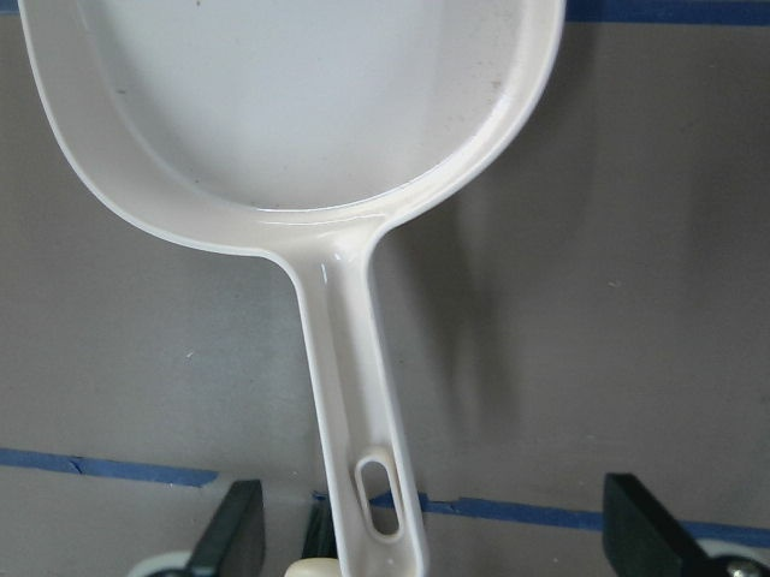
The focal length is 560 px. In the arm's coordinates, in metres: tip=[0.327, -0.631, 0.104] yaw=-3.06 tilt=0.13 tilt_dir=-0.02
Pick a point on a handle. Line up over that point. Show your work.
Handle: pixel (356, 408)
Going straight down, the gripper lands at: (443, 391)
Gap right in the picture ≈ -0.031 m
Gap up in the picture ≈ 0.010 m (measured parallel to the ground, though from here the point appears below the landing spot)
Picture right, in the arm's axes = (cos(yaw), sin(yaw)) = (cos(-3.06), sin(-3.06)) = (-0.997, -0.082)
Picture up, in the arm's axes = (-sin(yaw), cos(yaw)) = (0.082, -0.997)
Move = gap right × picture right + gap up × picture up = -0.031 × (-0.997, -0.082) + 0.010 × (0.082, -0.997) = (0.032, -0.007) m
Goal = tip + move = (0.327, -0.631) + (0.032, -0.007) = (0.359, -0.638) m
Length of the move = √(0.032² + (-0.007)²) = 0.033 m
Already lined up (within 0.02 m)? 0.033 ≥ 0.02, so no
